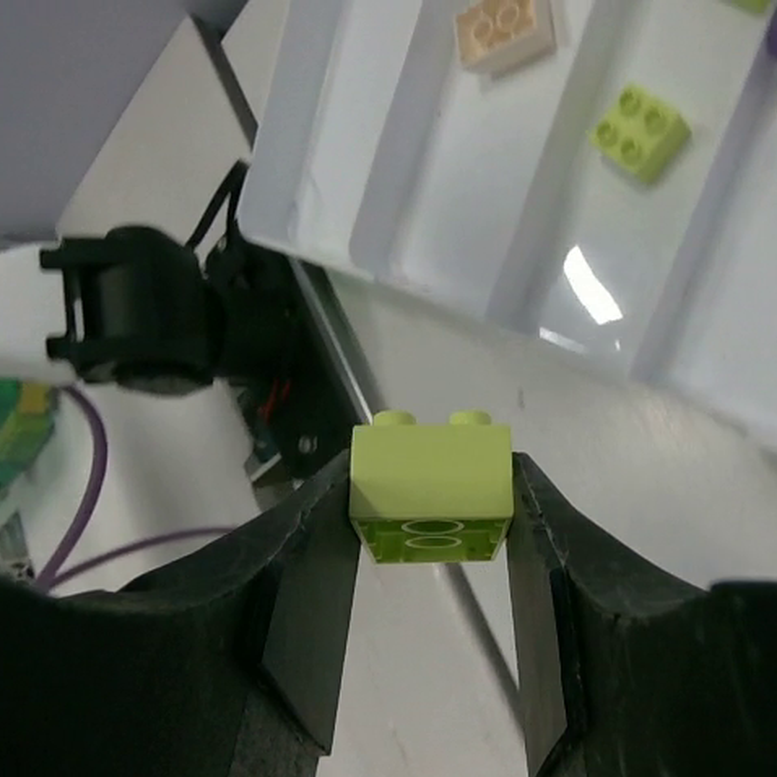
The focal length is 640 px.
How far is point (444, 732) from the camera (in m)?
0.369
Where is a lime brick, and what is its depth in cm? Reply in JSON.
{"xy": [642, 134], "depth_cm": 28.9}
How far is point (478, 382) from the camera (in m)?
0.366
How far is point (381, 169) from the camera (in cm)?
37.1
